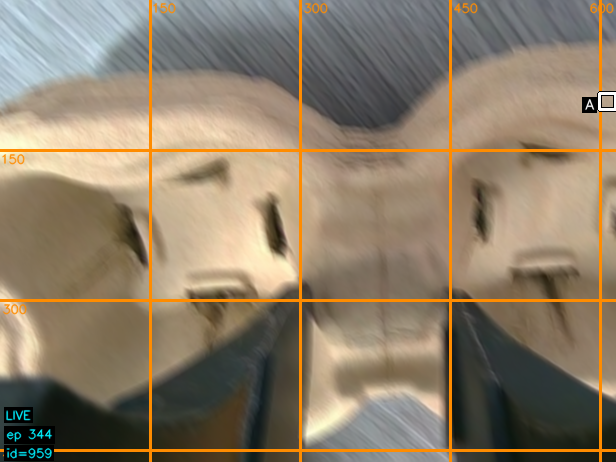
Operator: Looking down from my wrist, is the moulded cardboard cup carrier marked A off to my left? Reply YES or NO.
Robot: NO
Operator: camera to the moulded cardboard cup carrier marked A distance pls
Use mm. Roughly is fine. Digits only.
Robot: 123
